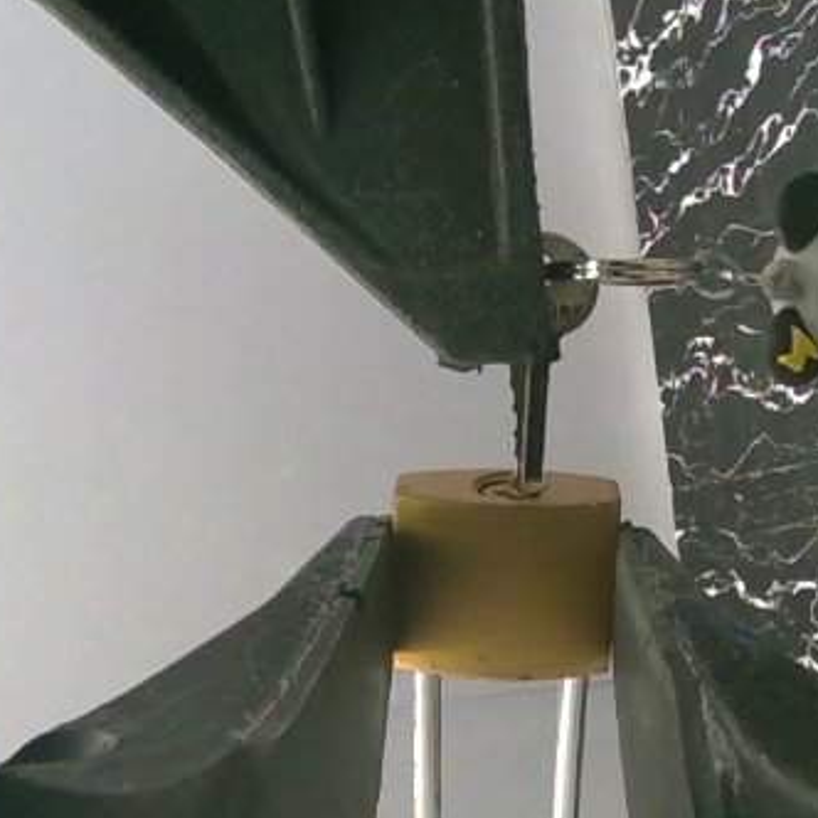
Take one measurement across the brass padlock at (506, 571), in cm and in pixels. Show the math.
True size ~ 2.7 cm
Edges: (506, 471), (506, 678)
Size in pixels = 678 - 471 = 207 px
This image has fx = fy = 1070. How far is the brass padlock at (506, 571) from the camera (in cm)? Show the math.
Distance = focal length * true size / size in pixels = 1070 * 2.7 / 207 = 14.0 cm
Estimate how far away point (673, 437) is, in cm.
82.4
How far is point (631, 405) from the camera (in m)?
0.85
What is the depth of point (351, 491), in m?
0.76
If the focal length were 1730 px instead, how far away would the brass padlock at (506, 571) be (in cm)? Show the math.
Distance = focal length * true size / size in pixels = 1730 * 2.7 / 207 = 22.6 cm
